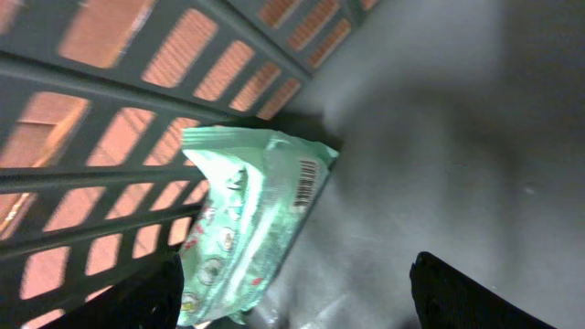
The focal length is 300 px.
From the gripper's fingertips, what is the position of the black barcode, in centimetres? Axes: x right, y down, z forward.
(0.8, -3.3, 5.4)

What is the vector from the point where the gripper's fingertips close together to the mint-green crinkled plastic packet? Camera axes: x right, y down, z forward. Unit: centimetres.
(-1.3, -3.3, 3.3)

